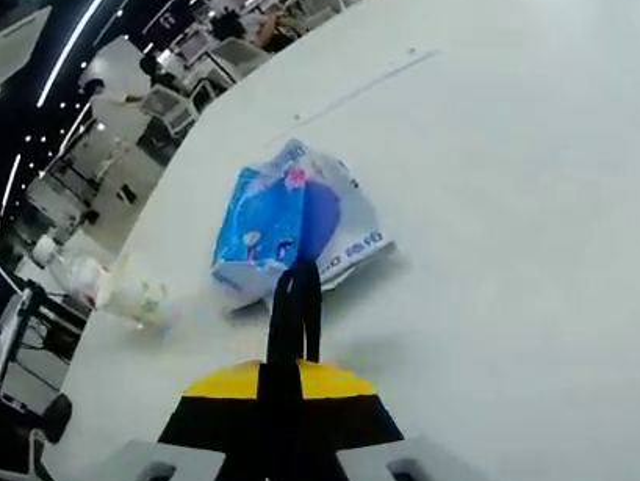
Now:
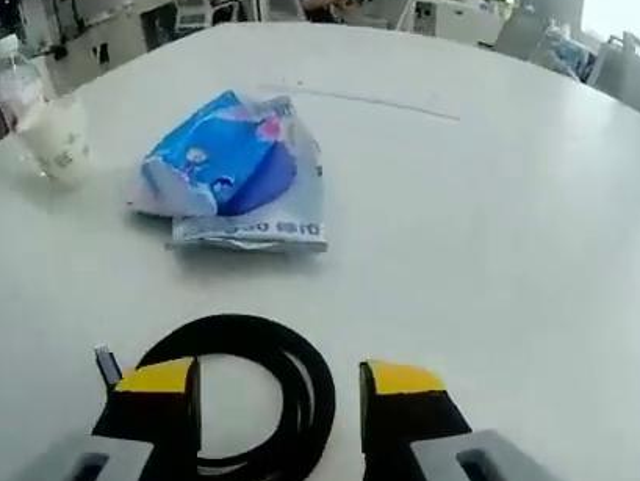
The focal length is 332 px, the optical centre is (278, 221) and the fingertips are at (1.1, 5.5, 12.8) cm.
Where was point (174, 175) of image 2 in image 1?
[242, 266]
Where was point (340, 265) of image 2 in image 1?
[414, 252]
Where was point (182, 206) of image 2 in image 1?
[263, 285]
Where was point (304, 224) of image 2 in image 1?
[367, 237]
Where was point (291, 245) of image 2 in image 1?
[366, 262]
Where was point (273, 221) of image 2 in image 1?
[341, 251]
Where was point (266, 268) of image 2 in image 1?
[356, 294]
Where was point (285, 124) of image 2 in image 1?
[305, 163]
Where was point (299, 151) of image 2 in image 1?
[330, 177]
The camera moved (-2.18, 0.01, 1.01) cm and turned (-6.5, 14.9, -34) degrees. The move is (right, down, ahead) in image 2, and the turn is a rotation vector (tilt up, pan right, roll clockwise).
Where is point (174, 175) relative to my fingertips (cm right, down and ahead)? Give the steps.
In image 1: (242, 266)
Lens distortion: too large to triangulate
Estimated depth: about 21.8 cm
Right of the camera: about -7.2 cm
Down from the camera: about -3.2 cm
From the fingertips = (right, down, depth) - fingertips = (-7.2, -3.2, 21.8) - (1.1, 5.5, 12.8) = (-8.3, -8.7, 9.0) cm
Between the fingers? no
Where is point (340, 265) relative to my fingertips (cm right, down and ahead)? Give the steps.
In image 1: (414, 252)
Lens distortion: too large to triangulate
Estimated depth: about 21.1 cm
Right of the camera = (x - centre x) * depth / focal length = (340 - 278) * 21.1 / 332 = 3.9 cm
Down from the camera = (y - centre y) * depth / focal length = (265 - 221) * 21.1 / 332 = 2.8 cm
From the fingertips = (right, down, depth) - fingertips = (3.9, 2.8, 21.1) - (1.1, 5.5, 12.8) = (2.8, -2.7, 8.3) cm
Between the fingers? no
